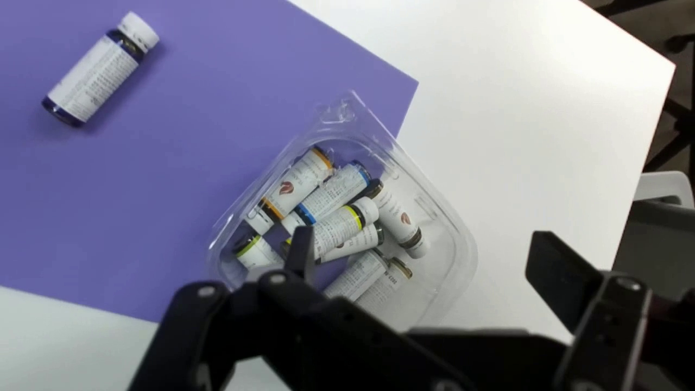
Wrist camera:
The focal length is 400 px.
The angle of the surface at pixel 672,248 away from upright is 71°.
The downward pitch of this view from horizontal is 67°.
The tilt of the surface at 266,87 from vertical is 90°.
